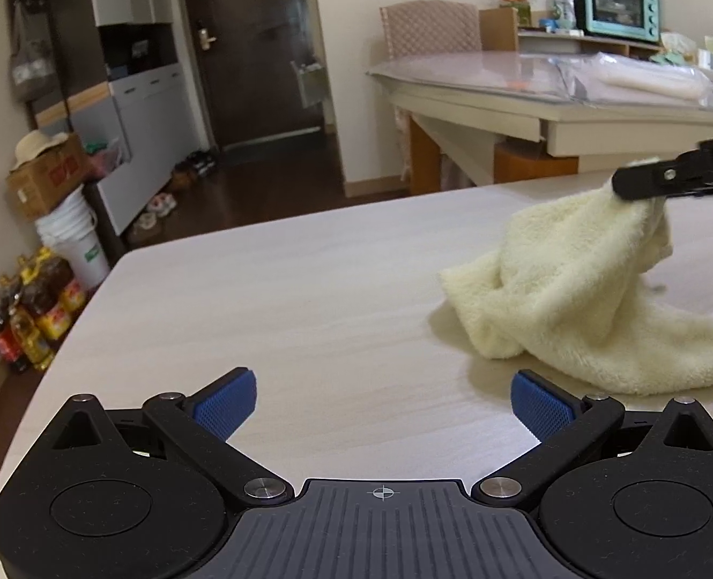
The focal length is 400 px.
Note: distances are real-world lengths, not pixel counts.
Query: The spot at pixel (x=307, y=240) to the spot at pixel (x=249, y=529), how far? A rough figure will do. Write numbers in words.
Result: thirty-two centimetres
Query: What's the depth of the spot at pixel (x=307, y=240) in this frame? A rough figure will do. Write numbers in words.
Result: thirty-six centimetres
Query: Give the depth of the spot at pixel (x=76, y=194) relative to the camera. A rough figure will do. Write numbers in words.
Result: one hundred forty-eight centimetres
